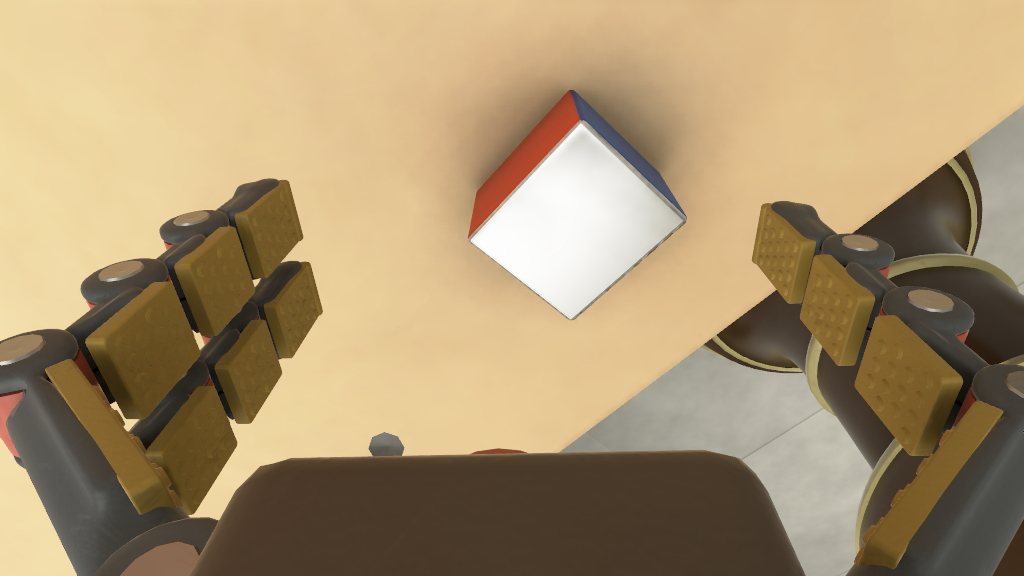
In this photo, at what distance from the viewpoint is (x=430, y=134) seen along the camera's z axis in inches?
8.50

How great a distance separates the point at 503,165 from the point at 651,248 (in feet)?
0.214

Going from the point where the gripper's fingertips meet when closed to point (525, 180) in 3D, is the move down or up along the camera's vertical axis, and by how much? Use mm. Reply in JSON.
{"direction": "up", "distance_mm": 19}

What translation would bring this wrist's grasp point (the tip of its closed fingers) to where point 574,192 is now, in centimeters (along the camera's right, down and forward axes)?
(1.5, -1.6, 1.1)

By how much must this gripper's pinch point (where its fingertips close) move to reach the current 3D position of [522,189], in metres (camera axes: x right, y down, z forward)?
(-0.001, -0.017, 0.011)

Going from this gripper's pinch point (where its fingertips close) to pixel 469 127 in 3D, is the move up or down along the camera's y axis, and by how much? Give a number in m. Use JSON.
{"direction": "up", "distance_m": 0.046}

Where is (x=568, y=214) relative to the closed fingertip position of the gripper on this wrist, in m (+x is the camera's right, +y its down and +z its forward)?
(0.014, -0.009, 0.015)

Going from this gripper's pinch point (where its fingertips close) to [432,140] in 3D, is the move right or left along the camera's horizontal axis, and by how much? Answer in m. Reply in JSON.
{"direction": "left", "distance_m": 0.035}

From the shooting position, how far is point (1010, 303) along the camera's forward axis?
57.7 cm

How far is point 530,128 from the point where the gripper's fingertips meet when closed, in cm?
6.5

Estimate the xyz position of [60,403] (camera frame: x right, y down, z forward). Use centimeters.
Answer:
(-6.3, 1.6, 7.9)

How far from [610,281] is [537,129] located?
6.2 cm

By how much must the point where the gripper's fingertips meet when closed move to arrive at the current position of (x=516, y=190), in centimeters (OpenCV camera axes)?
(-0.3, -1.7, 1.2)

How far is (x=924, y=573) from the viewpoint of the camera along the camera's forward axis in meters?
0.066

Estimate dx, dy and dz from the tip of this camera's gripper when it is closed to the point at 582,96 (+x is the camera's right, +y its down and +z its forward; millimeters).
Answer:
(21, -56, 40)

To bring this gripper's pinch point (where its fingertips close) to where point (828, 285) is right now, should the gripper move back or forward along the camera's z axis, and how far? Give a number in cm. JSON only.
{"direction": "back", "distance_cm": 4.3}

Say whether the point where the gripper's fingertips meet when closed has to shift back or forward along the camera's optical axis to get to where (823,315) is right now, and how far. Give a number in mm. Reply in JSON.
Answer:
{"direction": "back", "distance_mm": 39}

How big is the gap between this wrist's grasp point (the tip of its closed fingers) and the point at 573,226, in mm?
24

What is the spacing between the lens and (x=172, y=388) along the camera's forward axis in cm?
12.1

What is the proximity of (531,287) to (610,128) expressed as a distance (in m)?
0.064
